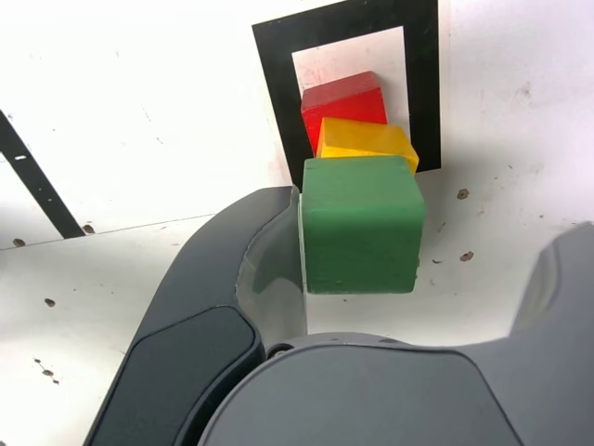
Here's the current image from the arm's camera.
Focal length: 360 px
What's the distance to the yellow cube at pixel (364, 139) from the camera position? From the lens, the yellow cube at pixel (364, 139) is about 0.158 meters away.
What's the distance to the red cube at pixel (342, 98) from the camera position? From the lens, the red cube at pixel (342, 98) is about 0.175 meters away.
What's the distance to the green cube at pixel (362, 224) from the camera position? From the lens, the green cube at pixel (362, 224) is about 0.117 meters away.
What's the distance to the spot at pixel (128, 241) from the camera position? From the lens, the spot at pixel (128, 241) is about 0.283 meters away.
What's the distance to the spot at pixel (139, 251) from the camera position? From the lens, the spot at pixel (139, 251) is about 0.287 meters away.
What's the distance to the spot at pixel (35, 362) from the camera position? From the lens, the spot at pixel (35, 362) is about 0.380 meters away.
